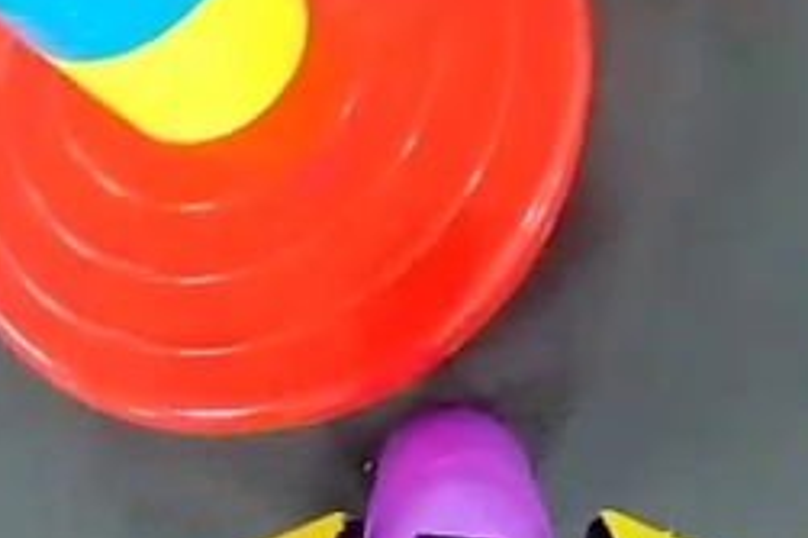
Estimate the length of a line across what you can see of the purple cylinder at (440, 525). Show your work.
Real size ≈ 3.1 cm
Opposite edges: (365, 525), (552, 525)
Apparent size = 552 − 365 = 187 px
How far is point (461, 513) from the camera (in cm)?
10.2
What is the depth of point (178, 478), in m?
0.148
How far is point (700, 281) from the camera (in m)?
0.161
